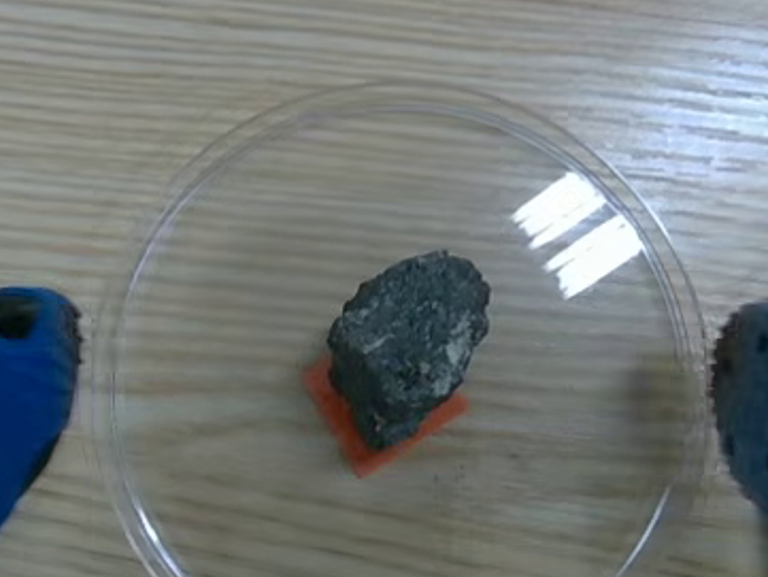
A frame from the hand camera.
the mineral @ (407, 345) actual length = 2.8cm.
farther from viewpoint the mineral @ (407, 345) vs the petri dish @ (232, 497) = The petri dish.
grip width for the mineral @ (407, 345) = 2.0cm.
